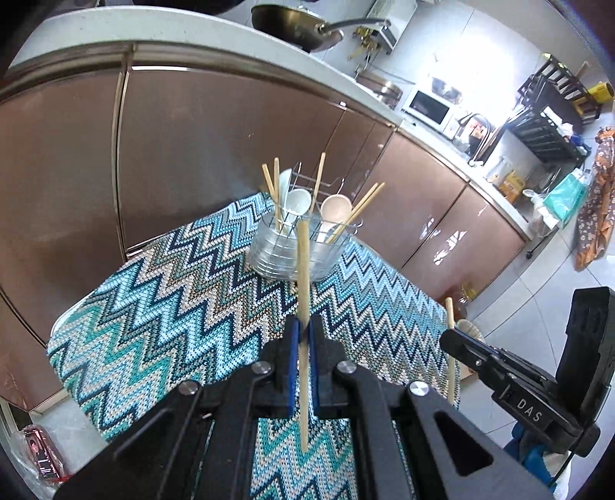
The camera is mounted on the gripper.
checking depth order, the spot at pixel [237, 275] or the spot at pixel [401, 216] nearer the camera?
spot at pixel [237, 275]

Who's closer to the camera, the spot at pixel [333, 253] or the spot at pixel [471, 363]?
spot at pixel [471, 363]

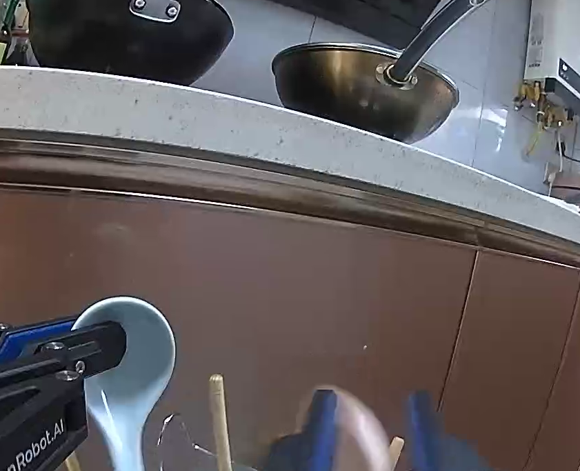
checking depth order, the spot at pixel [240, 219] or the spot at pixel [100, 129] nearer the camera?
spot at pixel [100, 129]

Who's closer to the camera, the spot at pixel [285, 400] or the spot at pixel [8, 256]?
spot at pixel [8, 256]

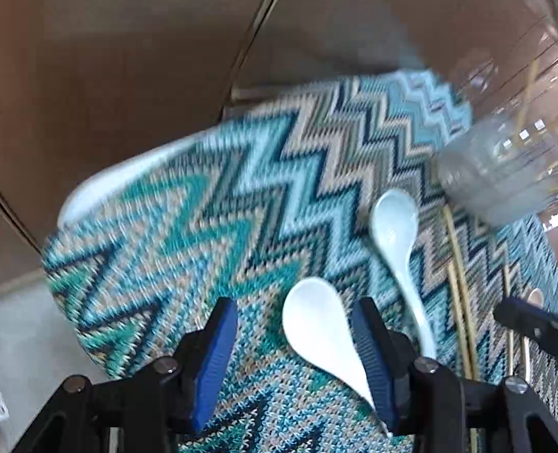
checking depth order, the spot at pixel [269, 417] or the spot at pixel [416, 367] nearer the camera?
spot at pixel [416, 367]

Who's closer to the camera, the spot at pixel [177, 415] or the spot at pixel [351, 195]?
spot at pixel [177, 415]

